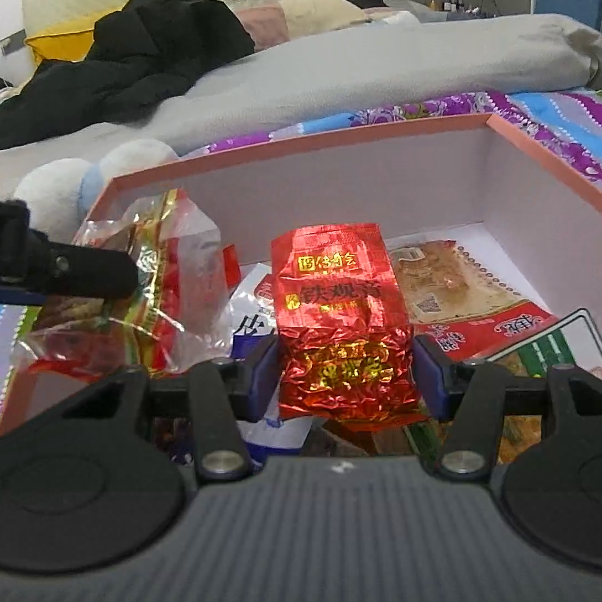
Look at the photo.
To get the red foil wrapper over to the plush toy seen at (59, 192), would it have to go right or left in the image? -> left
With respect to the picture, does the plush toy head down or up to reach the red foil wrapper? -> down
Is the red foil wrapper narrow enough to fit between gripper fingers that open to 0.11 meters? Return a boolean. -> true
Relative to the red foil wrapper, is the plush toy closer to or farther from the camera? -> farther
